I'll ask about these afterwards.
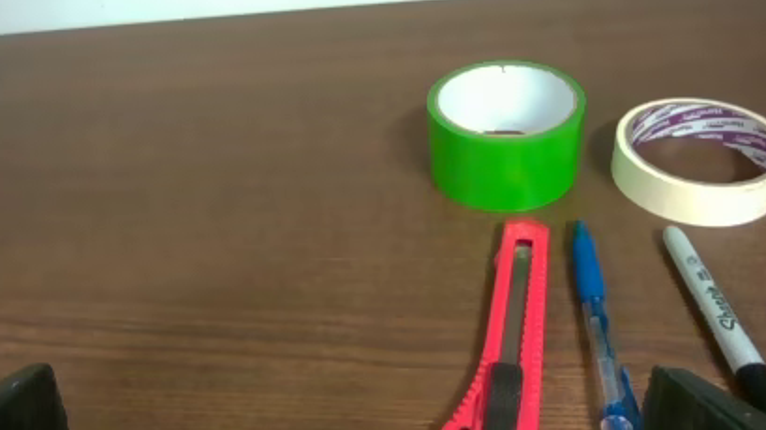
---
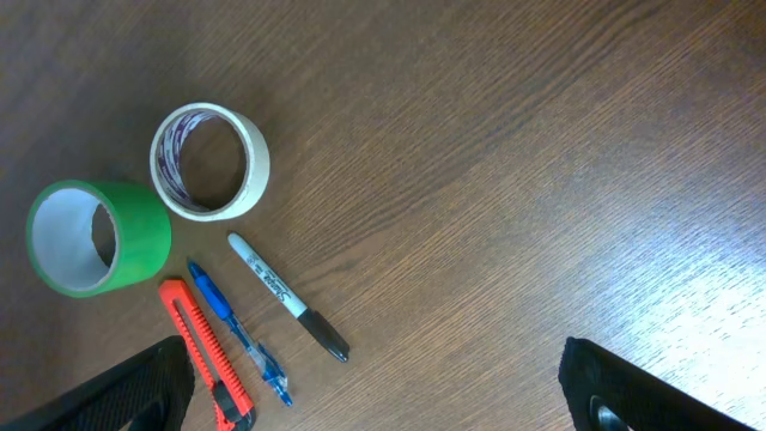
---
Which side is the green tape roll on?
Left.
